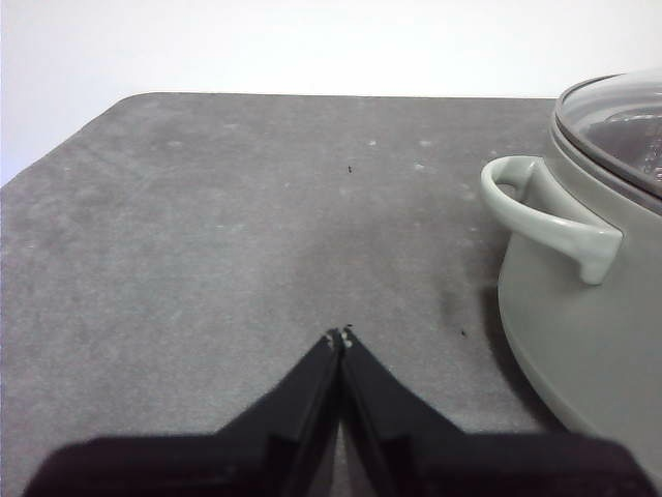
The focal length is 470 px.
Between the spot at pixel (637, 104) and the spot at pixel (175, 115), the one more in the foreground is the spot at pixel (637, 104).
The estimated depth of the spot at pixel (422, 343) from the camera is 29.3 centimeters.
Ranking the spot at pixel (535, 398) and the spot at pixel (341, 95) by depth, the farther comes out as the spot at pixel (341, 95).
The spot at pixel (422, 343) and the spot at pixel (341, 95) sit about 53.9 centimeters from each other.
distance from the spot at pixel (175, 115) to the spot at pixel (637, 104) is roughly 55.5 centimeters
